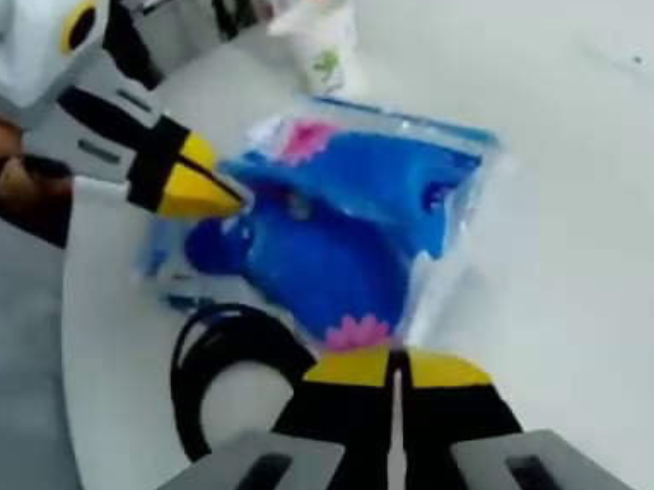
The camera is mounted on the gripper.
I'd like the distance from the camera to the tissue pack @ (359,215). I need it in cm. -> 14.8
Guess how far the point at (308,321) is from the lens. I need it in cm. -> 15.7
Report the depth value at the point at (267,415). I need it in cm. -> 17.6
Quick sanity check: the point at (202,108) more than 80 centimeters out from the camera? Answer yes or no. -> No.
